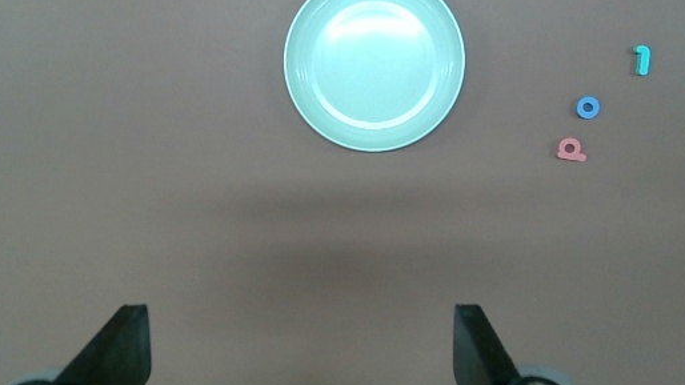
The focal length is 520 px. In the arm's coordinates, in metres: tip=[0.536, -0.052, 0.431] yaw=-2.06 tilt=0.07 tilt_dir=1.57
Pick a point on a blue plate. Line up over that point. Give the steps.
Blue plate: pixel (375, 48)
Going straight down, the gripper lands at: (351, 130)
Offset right in the picture: about 0.028 m
Offset up in the picture: about 0.091 m
Picture right, in the arm's axes = (cos(yaw), sin(yaw)) = (cos(-2.06), sin(-2.06)) = (-0.470, -0.883)
Picture up, in the arm's axes = (-sin(yaw), cos(yaw)) = (0.883, -0.470)
Move = offset right * picture right + offset up * picture up = 0.028 * (-0.470, -0.883) + 0.091 * (0.883, -0.470) = (0.067, -0.067) m
Target = tip + move = (0.536, -0.052) + (0.067, -0.067) = (0.603, -0.119) m
Distance to move = sqrt(0.067^2 + (-0.067)^2) = 0.095 m
Lined up to begin with (within 0.02 m)? 0.095 >= 0.02, so no
